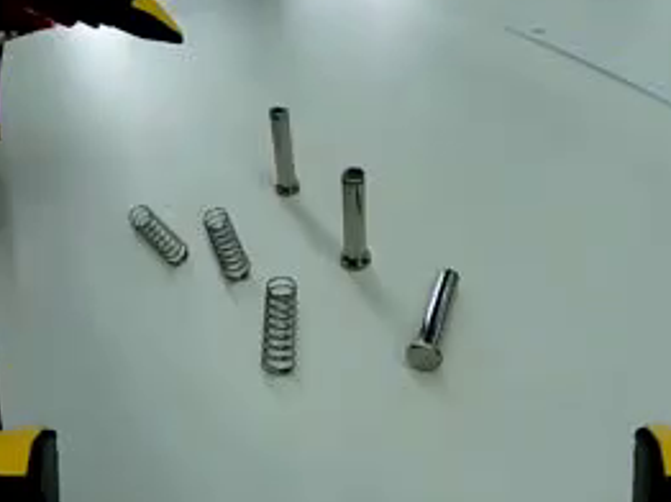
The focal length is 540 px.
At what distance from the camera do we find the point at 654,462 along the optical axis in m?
0.086

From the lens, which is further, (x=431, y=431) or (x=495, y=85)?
(x=495, y=85)

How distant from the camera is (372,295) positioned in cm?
28.0

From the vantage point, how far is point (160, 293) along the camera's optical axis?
286 mm

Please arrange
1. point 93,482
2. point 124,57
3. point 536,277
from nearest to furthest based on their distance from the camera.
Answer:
1. point 93,482
2. point 536,277
3. point 124,57

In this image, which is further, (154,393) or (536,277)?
(536,277)

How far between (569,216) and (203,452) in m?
0.251

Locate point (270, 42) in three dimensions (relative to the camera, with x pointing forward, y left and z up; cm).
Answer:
(56.7, 7.4, 23.1)

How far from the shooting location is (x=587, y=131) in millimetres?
396

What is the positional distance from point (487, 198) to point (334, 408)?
17.7cm

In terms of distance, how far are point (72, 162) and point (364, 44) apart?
1.064 feet

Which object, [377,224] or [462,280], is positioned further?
[377,224]

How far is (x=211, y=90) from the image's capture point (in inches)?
18.74

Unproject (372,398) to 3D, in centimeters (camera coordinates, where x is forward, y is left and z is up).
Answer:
(23.4, -1.6, -6.6)

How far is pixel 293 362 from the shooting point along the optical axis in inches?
9.68

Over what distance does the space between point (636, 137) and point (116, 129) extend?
440mm

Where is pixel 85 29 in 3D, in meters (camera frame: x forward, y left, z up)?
(0.669, 0.363, 0.308)

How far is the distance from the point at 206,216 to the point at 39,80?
1.259 ft

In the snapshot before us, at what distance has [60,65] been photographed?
568 mm

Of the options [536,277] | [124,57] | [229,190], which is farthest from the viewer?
[124,57]

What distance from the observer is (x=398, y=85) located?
46.4 centimetres

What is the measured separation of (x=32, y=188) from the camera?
0.369 metres

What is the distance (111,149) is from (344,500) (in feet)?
1.078
